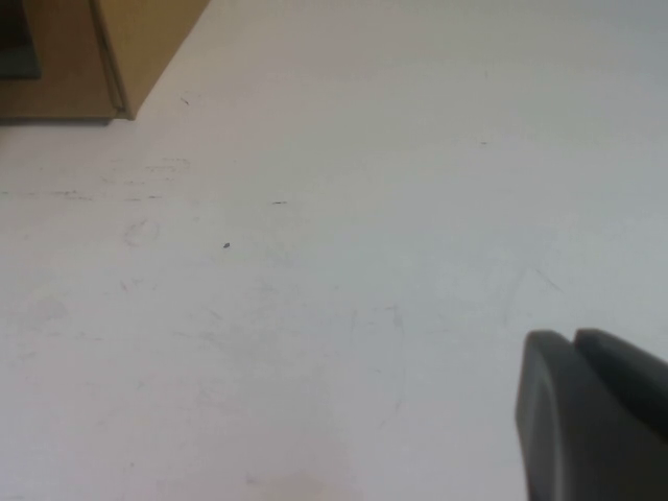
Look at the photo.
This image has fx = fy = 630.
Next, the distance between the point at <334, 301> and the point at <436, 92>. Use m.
About 0.175 m.
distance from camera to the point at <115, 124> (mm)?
About 322 mm.
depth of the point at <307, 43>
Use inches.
About 15.9 in.
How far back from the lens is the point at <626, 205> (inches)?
About 10.4 in.
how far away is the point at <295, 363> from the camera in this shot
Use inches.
About 7.9 in.
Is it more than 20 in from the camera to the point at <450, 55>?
No.
